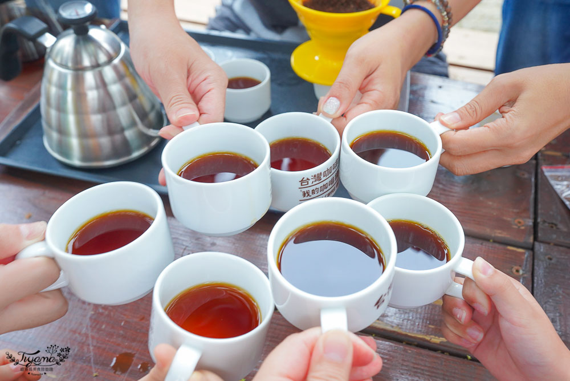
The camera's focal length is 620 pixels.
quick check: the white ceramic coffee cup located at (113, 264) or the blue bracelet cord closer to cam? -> the white ceramic coffee cup
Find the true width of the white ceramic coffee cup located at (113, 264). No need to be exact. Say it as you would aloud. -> three inches
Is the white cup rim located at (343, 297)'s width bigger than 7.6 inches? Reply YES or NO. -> NO
